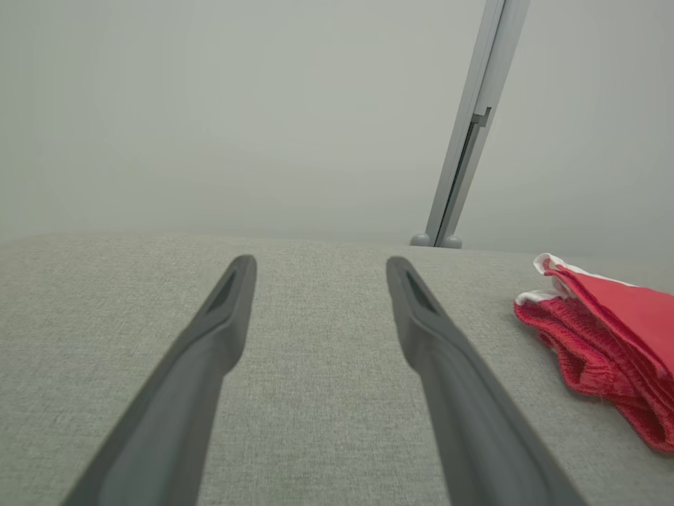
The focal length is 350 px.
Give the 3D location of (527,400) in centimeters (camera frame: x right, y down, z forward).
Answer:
(12.6, 9.8, 22.7)

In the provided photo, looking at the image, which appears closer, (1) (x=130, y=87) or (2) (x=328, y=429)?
(2) (x=328, y=429)

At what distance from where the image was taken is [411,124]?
0.619 metres

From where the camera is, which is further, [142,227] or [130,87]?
[142,227]

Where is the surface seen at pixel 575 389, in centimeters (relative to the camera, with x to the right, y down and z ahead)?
(15.9, 9.1, 22.9)

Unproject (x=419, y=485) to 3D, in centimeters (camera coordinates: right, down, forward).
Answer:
(4.3, 12.0, 17.8)

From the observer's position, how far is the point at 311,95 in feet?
1.927

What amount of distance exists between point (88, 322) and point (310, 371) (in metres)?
0.174

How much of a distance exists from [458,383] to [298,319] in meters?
0.219

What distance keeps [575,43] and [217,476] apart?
2.505 feet

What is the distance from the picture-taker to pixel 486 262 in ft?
1.339

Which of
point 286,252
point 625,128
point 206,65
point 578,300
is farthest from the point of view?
point 625,128

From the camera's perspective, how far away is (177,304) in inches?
11.04

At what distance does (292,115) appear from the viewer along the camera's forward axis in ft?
1.976

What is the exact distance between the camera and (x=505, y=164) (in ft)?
2.188

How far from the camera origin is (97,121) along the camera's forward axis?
23.31 inches

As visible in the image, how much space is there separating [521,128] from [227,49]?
21.32 inches

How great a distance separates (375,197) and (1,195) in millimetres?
754

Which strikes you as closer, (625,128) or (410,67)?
(410,67)

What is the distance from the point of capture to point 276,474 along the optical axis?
17.6 centimetres

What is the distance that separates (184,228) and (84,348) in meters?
0.512

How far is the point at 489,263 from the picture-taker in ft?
1.327

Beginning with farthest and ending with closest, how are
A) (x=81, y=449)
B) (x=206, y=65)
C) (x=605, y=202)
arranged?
(x=605, y=202)
(x=206, y=65)
(x=81, y=449)
